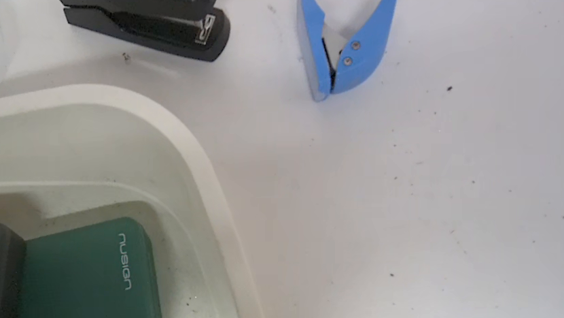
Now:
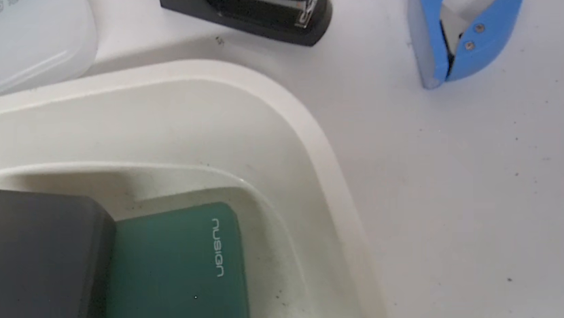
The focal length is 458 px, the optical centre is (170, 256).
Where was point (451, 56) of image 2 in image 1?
[333, 72]
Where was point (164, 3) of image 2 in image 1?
[70, 20]
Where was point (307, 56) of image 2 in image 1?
[208, 71]
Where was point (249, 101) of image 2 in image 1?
[138, 123]
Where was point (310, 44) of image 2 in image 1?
[211, 60]
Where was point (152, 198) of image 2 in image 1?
[65, 214]
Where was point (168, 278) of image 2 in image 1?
[79, 293]
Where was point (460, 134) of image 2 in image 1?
[345, 142]
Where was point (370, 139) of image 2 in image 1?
[267, 149]
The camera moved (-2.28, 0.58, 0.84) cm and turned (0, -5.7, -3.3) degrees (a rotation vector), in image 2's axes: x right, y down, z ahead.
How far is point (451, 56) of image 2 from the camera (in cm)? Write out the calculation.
Same point in image 1: (333, 72)
Lens distortion: small, but non-square pixels can throw off triangulation
Depth by eye ~ 22.4 cm
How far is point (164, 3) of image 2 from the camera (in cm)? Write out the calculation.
Same point in image 1: (70, 20)
Lens distortion: small, but non-square pixels can throw off triangulation
Depth by eye ~ 29.2 cm
